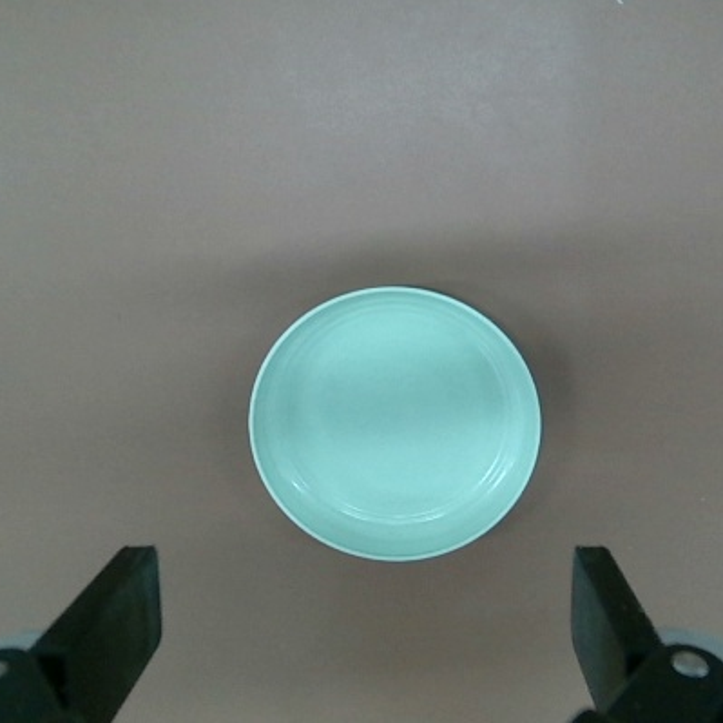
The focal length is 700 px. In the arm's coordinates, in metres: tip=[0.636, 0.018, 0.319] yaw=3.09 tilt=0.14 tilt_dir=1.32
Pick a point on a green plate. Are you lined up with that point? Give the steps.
Green plate: at (395, 406)
Going straight down, the gripper lands at: (407, 289)
Offset right in the picture ≈ -0.011 m
Offset up in the picture ≈ -0.087 m
Picture right, in the arm's axes = (cos(yaw), sin(yaw)) = (cos(3.09), sin(3.09)) = (-0.999, 0.052)
Picture up, in the arm's axes = (-sin(yaw), cos(yaw)) = (-0.052, -0.999)
Move = offset right · picture right + offset up · picture up = -0.011 · (-0.999, 0.052) + (-0.087) · (-0.052, -0.999) = (0.016, 0.086) m
Target = tip + move = (0.636, 0.018) + (0.016, 0.086) = (0.652, 0.104) m
Distance to move = √(0.016² + 0.086²) = 0.087 m
Lined up (within 0.02 m)? 0.087 ≥ 0.02, so no
